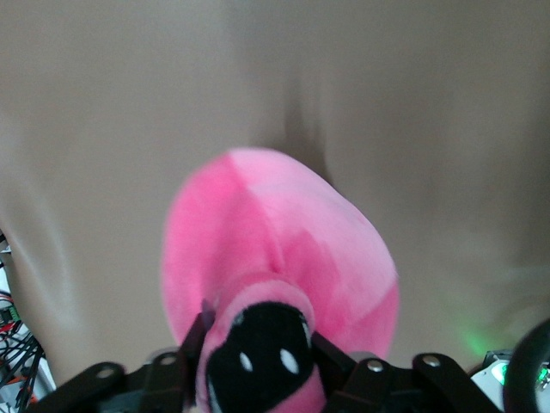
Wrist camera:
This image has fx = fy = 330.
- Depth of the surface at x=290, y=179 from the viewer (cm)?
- I'd estimate 23.7cm.
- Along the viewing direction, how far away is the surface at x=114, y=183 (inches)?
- Estimated at 21.1in.
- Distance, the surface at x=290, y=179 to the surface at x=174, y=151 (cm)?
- Close to 33.9cm.
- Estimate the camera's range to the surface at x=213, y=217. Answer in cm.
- 21.1cm from the camera.
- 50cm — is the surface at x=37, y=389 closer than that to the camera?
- No.
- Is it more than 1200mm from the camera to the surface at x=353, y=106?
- No.
